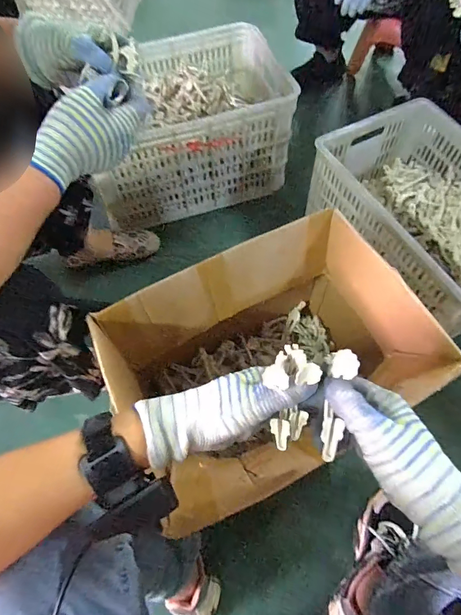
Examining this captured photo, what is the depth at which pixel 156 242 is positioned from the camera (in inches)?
38.79

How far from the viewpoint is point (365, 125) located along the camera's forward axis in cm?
80.8

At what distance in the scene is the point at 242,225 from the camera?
112.0 cm

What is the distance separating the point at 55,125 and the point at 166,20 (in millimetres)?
1448

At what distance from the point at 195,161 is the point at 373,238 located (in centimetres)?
45.5

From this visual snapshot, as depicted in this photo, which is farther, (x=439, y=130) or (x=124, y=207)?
(x=124, y=207)

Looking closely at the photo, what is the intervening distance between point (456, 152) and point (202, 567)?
3.116 ft

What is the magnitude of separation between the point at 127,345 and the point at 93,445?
0.278 m

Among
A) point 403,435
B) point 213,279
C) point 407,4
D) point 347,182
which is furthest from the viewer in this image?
point 407,4

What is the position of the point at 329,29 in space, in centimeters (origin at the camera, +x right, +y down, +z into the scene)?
(30.5, -85.5, 113.6)

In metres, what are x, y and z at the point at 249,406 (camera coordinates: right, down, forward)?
(0.015, 0.079, 0.296)

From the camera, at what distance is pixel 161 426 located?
29.9cm

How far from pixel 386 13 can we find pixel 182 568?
1.238 m

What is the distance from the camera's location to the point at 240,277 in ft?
1.872

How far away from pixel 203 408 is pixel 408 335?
33.6 centimetres

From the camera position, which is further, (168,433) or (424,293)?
(424,293)

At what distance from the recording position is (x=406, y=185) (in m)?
0.825

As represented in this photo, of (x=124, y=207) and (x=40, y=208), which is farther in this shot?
(x=124, y=207)

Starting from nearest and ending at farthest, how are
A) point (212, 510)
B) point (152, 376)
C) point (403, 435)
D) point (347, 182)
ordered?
point (403, 435)
point (212, 510)
point (152, 376)
point (347, 182)

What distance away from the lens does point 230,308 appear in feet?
2.007

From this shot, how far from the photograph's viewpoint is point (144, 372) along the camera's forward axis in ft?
2.052

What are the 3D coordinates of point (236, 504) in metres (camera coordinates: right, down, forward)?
(0.007, 0.205, 0.384)

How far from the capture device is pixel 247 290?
60.2 centimetres
